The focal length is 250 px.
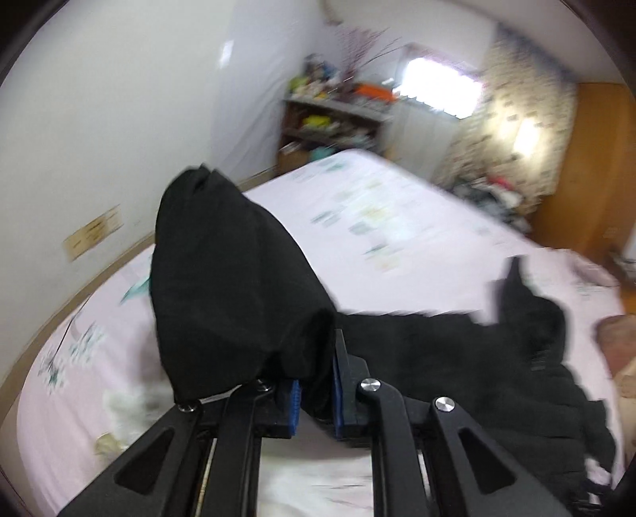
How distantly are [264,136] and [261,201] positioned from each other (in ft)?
4.138

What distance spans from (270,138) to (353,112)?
1.894 feet

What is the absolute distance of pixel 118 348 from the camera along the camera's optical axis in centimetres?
16.3

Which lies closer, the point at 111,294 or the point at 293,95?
the point at 111,294

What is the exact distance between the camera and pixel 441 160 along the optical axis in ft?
4.961

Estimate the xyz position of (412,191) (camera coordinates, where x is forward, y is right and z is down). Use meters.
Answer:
(0.785, 0.352, -0.287)

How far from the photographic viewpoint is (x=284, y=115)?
1439mm

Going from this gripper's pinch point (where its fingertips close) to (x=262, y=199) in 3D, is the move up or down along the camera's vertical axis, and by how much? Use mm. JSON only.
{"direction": "up", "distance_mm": 165}

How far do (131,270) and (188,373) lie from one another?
227 mm

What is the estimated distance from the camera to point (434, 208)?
722 mm

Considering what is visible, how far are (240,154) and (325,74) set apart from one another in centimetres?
91.6

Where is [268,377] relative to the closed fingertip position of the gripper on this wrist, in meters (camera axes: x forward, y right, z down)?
(-0.046, -0.017, 0.005)

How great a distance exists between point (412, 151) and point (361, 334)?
1.886 meters

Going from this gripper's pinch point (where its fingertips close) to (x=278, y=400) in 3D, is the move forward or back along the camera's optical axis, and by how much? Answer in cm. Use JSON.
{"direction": "back", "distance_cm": 6.0}

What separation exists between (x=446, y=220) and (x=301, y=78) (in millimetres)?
1429

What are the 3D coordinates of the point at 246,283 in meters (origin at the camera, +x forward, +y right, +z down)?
(0.097, -0.027, 0.005)

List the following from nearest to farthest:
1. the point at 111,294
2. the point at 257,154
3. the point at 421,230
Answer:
1. the point at 111,294
2. the point at 421,230
3. the point at 257,154

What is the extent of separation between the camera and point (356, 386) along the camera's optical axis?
0.244 feet

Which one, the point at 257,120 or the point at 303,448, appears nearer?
the point at 303,448

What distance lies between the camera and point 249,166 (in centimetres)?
143.7

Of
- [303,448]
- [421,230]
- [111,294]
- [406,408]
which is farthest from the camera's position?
[421,230]

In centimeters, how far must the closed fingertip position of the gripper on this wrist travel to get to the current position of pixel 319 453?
13.2

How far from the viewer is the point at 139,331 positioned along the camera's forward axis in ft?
0.594

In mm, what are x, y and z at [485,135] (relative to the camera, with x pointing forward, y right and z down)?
(1274, 1301, -1028)

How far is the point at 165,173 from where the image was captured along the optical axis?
2.878 feet

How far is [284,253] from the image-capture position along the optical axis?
114mm

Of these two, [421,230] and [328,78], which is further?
[328,78]
